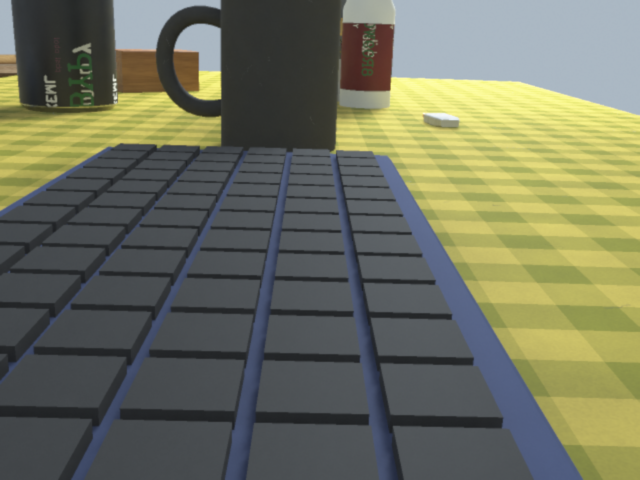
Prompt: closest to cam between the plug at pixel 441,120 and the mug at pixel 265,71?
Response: The mug

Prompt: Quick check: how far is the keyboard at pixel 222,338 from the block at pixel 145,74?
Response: 63.1 cm

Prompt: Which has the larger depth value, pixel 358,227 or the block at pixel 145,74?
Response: The block at pixel 145,74

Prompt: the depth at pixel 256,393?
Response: 11.1 cm

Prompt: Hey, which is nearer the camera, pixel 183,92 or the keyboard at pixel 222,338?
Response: The keyboard at pixel 222,338

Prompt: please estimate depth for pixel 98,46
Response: 53.8 cm

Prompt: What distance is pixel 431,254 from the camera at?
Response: 18.4 cm

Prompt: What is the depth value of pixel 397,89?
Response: 85.7 cm

